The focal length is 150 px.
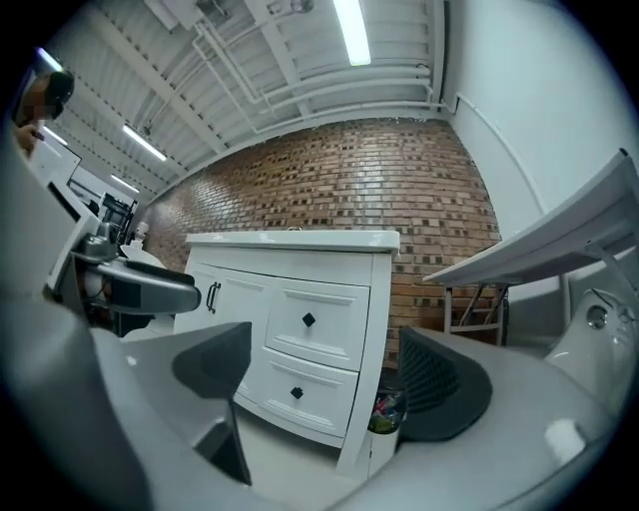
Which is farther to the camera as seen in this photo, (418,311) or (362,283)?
(418,311)

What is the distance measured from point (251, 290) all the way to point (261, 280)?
55 mm

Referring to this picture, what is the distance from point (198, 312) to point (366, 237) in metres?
0.764

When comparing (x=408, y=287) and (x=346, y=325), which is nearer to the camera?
(x=346, y=325)

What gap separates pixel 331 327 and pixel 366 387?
0.180 metres

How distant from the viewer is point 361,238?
0.389 metres

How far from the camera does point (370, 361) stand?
0.313m

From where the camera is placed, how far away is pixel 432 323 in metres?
0.653

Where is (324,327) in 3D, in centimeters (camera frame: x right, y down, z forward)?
(1.3, 19.9, 37.8)

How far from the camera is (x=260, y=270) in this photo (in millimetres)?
499

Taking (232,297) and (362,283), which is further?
(232,297)

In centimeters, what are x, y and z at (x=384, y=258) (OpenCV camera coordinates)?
(17.2, 1.5, 38.2)

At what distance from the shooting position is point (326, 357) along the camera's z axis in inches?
13.75

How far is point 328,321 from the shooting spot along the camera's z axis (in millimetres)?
380

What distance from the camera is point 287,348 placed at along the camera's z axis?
38.8 cm

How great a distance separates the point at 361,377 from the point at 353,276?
0.863 feet

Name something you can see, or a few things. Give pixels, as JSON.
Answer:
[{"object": "folding table", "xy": [559, 241]}, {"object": "small bin", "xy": [384, 414]}]

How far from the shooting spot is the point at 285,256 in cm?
48.1
